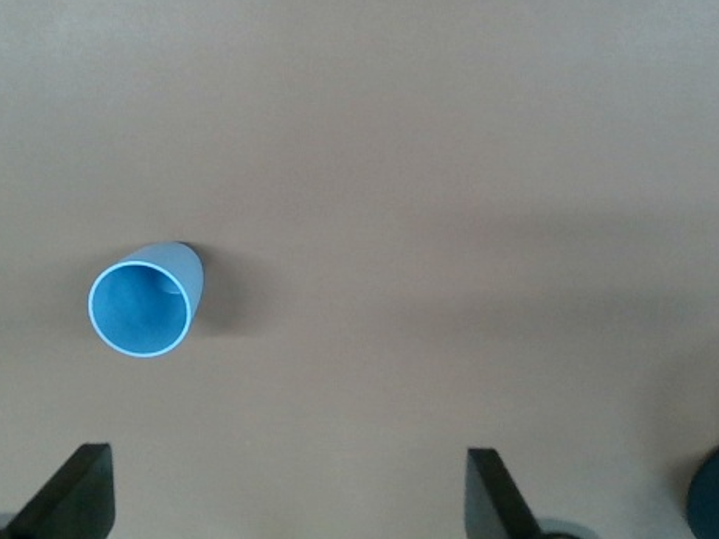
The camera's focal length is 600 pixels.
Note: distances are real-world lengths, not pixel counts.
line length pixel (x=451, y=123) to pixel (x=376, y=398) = 0.275m
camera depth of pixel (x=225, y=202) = 0.537m
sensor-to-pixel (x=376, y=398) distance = 0.603m
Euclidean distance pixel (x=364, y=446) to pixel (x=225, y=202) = 0.283m
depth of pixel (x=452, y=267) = 0.565m
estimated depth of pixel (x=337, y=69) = 0.507m
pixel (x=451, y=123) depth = 0.525m
